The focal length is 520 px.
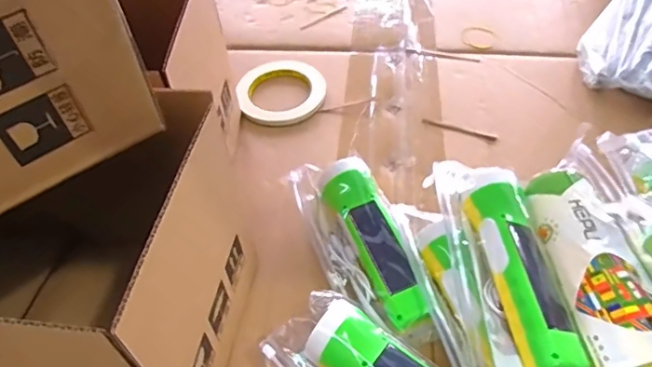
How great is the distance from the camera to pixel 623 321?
353 millimetres

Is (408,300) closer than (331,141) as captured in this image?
Yes

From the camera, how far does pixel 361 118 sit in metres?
0.616

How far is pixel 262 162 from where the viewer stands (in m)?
0.577

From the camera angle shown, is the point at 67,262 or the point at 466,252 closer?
the point at 466,252

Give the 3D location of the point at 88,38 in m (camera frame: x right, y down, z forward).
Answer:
(-0.119, -0.073, 0.261)

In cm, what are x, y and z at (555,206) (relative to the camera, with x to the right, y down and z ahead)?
(18.8, 1.9, 42.6)

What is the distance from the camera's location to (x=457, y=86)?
2.115 ft

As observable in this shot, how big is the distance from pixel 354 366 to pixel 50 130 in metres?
0.255

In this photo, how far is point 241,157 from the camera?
1.897 feet

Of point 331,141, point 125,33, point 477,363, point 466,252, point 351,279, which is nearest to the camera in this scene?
point 125,33

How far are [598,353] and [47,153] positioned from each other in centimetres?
37.1

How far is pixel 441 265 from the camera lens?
43.0 cm

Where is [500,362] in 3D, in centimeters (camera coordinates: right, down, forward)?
(12.2, 12.5, 36.3)

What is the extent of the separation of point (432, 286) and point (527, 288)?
0.075 meters

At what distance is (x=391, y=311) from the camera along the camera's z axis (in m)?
0.422

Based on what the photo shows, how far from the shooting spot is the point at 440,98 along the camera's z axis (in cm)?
62.6

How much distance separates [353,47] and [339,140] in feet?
0.589

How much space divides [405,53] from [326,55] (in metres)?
0.107

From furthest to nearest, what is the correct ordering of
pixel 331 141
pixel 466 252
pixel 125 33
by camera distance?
pixel 331 141, pixel 466 252, pixel 125 33

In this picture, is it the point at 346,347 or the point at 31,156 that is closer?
the point at 31,156

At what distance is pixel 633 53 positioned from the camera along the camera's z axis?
23.70 inches

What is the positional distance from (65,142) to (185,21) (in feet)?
0.570
